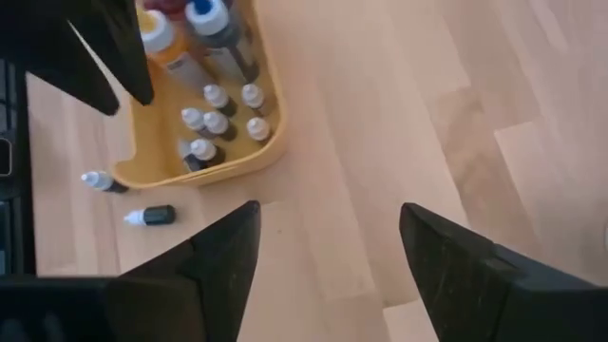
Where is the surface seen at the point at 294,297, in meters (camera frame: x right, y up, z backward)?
(-0.009, -0.113, -0.275)

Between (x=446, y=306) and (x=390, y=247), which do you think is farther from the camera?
(x=390, y=247)

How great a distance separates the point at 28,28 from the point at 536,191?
36.1 centimetres

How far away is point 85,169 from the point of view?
0.332 metres

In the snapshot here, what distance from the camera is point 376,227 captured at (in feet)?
0.912

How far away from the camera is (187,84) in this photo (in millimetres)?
280

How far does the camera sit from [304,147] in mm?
303

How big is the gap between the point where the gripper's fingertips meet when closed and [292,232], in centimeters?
18.3

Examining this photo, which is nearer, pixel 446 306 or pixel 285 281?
pixel 446 306

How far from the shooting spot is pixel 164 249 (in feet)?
0.985

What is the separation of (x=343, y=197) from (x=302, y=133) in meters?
0.075

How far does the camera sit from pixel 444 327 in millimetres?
80

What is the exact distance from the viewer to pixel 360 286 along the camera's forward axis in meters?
0.269

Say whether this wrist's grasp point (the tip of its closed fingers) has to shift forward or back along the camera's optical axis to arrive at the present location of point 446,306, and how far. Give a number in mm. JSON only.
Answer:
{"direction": "back", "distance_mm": 31}

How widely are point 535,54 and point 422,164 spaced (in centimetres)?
15.3

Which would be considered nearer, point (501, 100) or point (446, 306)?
point (446, 306)

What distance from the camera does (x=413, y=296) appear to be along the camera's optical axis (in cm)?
26.2

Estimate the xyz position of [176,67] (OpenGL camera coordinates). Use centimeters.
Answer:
(-10.6, 8.6, -25.6)

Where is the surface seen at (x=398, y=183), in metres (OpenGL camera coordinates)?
(0.087, -0.012, -0.284)

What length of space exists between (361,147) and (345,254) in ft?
0.328

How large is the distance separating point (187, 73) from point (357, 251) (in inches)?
8.54

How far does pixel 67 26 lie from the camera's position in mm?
158

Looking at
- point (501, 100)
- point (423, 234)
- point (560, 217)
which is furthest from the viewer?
point (501, 100)

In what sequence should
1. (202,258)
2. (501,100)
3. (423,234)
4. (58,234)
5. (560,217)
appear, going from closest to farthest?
(202,258)
(423,234)
(560,217)
(501,100)
(58,234)

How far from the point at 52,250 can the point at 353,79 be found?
357 millimetres

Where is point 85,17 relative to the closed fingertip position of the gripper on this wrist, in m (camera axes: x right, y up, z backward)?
(-0.104, 0.084, -0.022)

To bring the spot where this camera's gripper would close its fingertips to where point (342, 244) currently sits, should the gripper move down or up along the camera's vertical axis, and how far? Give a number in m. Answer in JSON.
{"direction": "down", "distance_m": 0.048}
